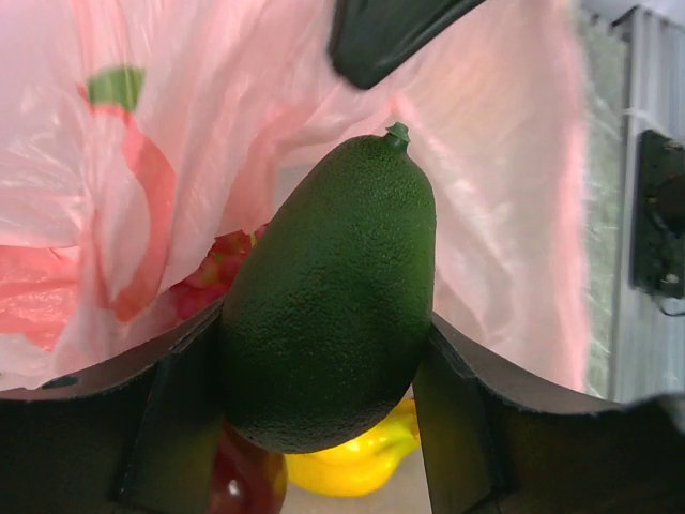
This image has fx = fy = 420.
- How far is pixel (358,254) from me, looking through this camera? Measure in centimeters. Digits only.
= 10.2
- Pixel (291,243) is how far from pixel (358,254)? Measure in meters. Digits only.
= 0.017
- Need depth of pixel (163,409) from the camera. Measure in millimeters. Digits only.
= 85
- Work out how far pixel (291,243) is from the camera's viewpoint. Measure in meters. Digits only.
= 0.106
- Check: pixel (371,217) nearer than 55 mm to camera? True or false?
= false
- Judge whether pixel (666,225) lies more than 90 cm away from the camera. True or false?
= false
